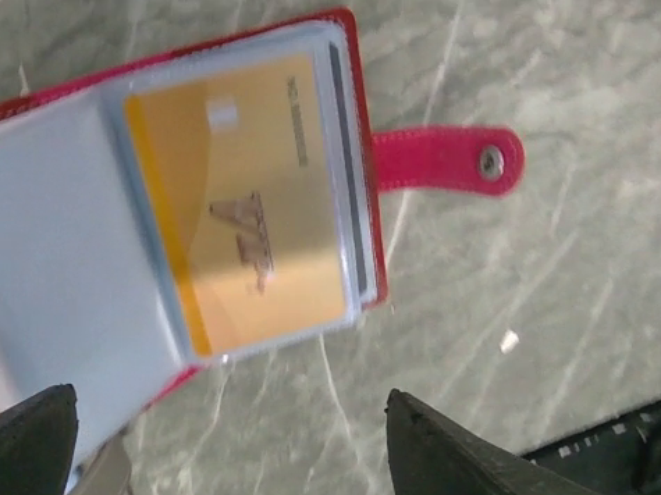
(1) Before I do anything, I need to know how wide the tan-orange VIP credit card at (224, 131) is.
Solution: 2.1 in
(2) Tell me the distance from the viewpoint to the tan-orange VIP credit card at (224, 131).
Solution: 6.7 in
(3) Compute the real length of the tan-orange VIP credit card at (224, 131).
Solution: 3.4 in
